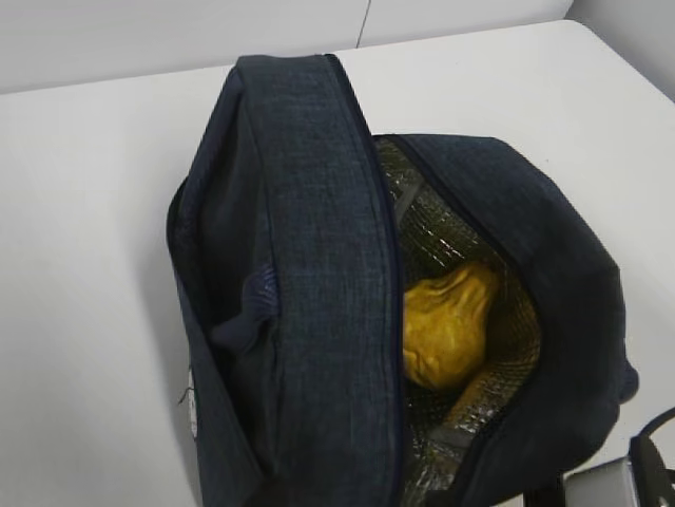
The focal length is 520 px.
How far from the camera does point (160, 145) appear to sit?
43.8 cm

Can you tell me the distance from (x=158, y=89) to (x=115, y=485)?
32.7 cm

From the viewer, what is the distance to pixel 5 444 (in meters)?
0.294

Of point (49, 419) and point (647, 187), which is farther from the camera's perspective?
point (647, 187)

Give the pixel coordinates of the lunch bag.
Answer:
(190, 407)

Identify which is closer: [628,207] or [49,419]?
[49,419]

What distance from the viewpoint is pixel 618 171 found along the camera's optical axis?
0.530 metres

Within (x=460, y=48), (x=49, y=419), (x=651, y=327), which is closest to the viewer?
(x=49, y=419)

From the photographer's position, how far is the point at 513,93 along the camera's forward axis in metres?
0.567

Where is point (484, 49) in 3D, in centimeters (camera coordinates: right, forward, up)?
(17.0, 60.3, 21.6)

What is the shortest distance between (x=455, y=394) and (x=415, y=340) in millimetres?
40

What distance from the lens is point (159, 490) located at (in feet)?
0.978

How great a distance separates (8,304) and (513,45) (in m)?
0.572

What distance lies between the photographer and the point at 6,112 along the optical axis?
16.69 inches

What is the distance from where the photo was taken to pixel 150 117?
45.2 cm

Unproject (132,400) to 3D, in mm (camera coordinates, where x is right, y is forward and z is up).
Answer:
(-126, 322, -101)

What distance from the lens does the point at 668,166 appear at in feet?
1.810

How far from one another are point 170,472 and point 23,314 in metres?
0.140
